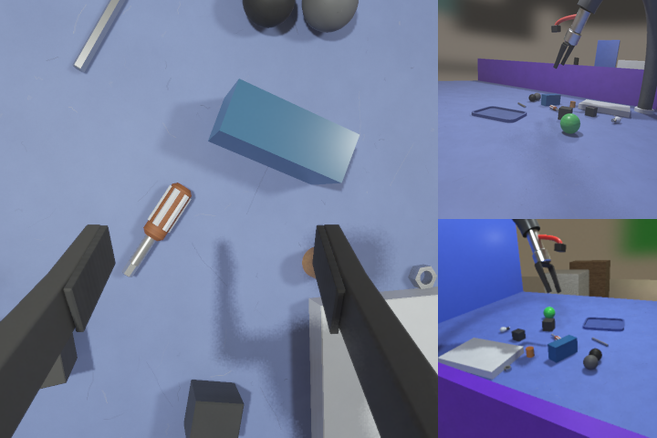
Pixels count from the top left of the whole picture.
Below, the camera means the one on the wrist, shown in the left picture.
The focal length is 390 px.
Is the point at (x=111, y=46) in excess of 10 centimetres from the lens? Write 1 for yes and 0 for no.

1

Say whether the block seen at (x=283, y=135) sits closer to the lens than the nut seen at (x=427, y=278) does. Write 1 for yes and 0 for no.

1

